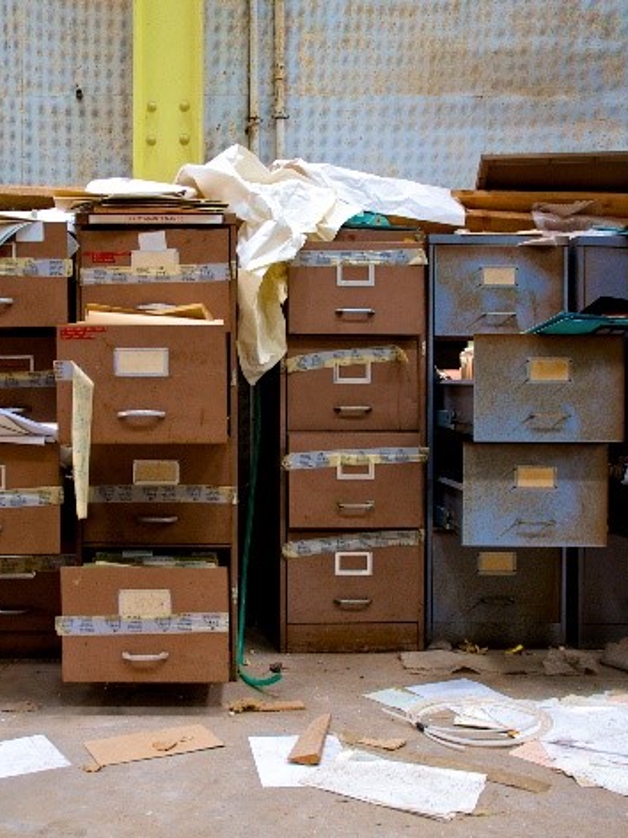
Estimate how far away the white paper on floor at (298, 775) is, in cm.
206.2
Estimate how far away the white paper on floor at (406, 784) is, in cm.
191.9
